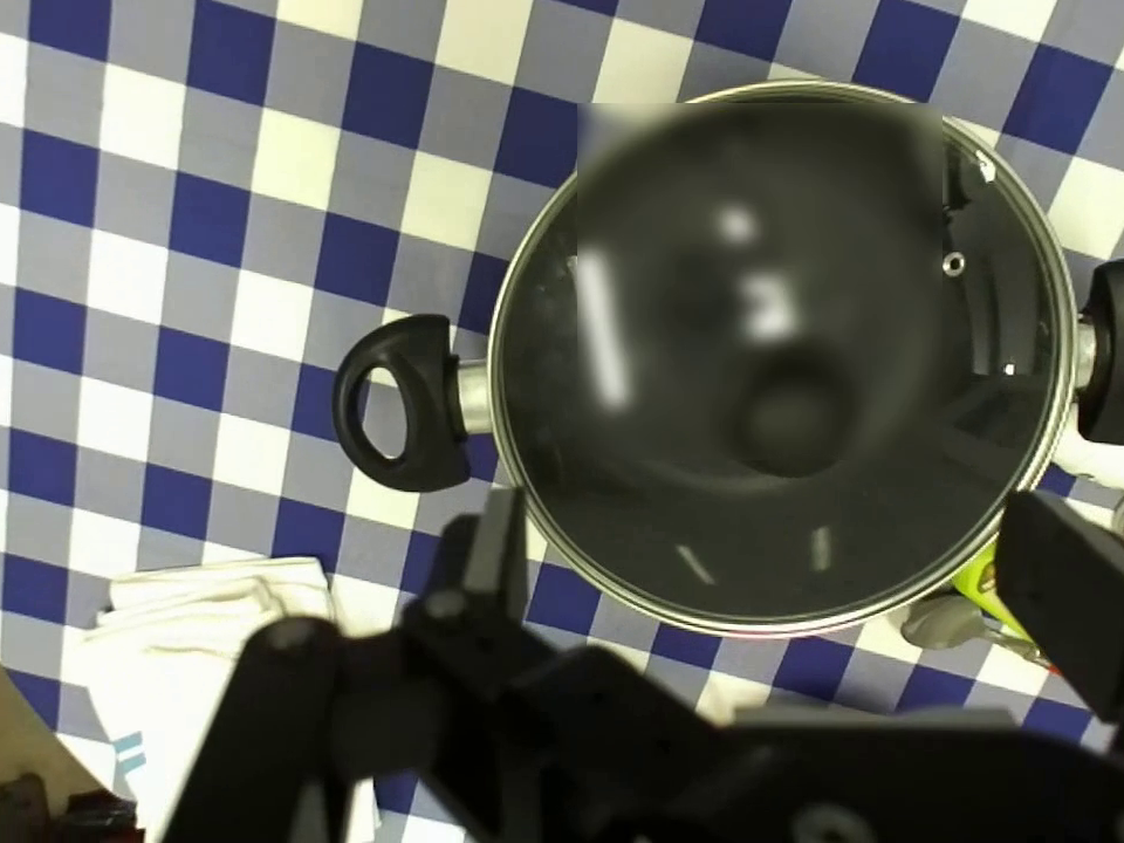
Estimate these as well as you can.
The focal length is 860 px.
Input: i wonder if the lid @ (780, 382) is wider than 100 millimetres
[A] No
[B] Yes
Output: [B]
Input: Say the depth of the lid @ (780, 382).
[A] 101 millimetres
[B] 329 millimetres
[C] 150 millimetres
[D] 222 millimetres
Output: [B]
